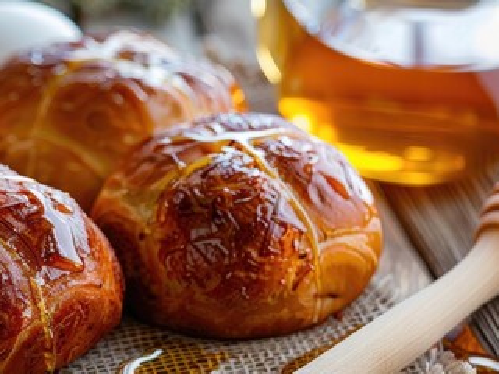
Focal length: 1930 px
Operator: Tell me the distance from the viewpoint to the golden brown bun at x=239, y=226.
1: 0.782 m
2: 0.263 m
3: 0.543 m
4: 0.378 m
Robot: 3
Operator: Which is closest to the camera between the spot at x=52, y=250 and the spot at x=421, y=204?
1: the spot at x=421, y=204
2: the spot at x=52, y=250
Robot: 2
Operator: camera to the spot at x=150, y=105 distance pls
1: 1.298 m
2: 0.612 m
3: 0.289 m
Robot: 2
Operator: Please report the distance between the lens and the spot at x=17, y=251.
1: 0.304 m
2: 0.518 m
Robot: 2
